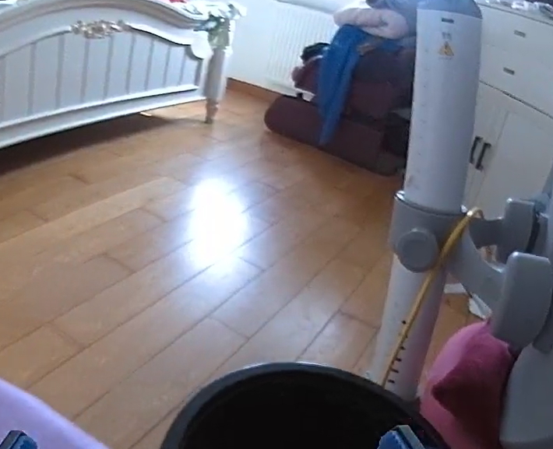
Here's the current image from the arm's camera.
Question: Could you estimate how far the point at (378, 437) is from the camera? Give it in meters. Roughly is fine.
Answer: 0.44 m

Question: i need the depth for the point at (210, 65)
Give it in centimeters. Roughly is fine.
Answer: 249 cm

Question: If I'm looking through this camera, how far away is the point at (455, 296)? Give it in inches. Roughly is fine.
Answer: 65 in

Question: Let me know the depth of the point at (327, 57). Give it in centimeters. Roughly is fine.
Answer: 245 cm

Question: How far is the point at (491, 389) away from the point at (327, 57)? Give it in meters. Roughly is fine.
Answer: 2.22 m

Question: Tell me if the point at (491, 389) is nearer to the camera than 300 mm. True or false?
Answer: false

